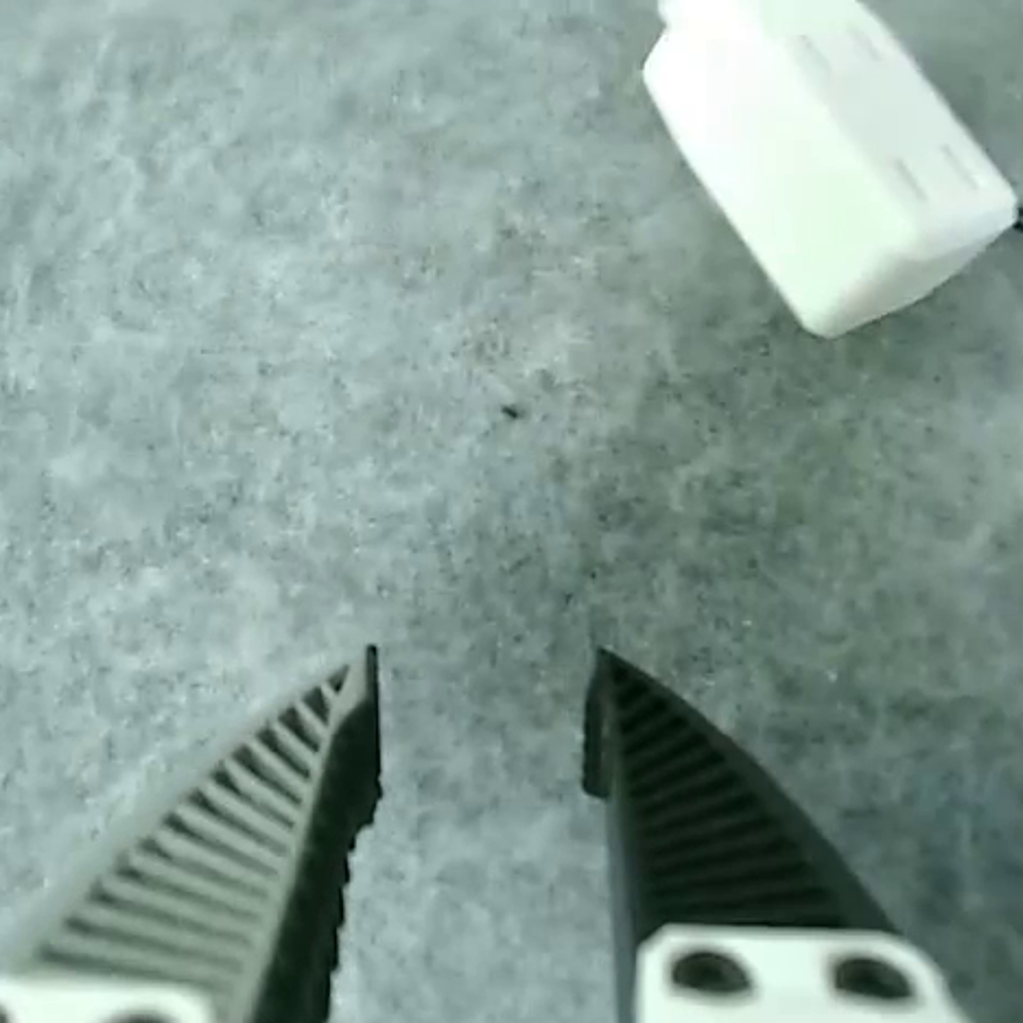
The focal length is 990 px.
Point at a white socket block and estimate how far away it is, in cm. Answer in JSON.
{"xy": [825, 165], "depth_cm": 12.7}
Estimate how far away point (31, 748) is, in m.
0.157
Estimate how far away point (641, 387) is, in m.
0.152
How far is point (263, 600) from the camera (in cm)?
15.6
